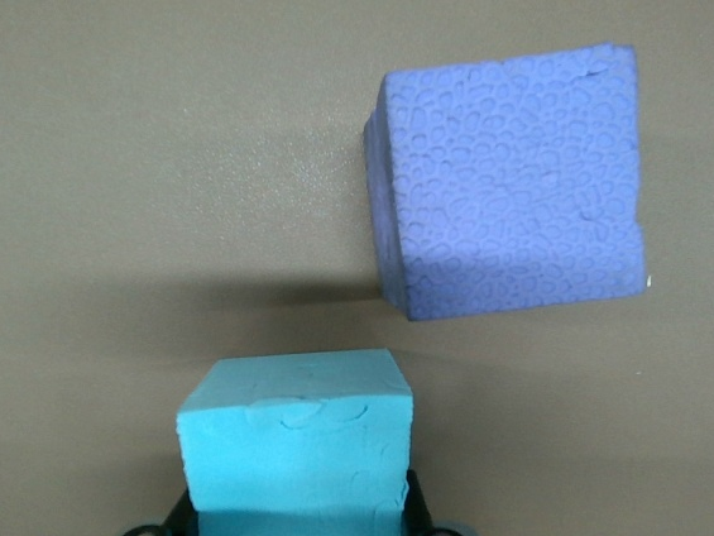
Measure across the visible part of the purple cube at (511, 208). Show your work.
Actual size ≈ 5.7 cm
Opposite edges: (493, 61), (524, 307)
Size in the image = sqrt((524 - 493)^2 + (307 - 61)^2) = 248 px
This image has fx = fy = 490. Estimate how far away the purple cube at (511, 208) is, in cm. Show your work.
Distance = focal length * actual size / size in the image = 490 * 5.7 / 248 = 11.3 cm
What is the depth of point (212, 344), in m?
0.18
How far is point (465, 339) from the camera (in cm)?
17.9
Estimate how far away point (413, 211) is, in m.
0.12
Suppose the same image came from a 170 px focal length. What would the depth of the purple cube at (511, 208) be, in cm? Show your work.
Distance = focal length * actual size / size in the image = 170 * 5.7 / 248 = 3.9 cm
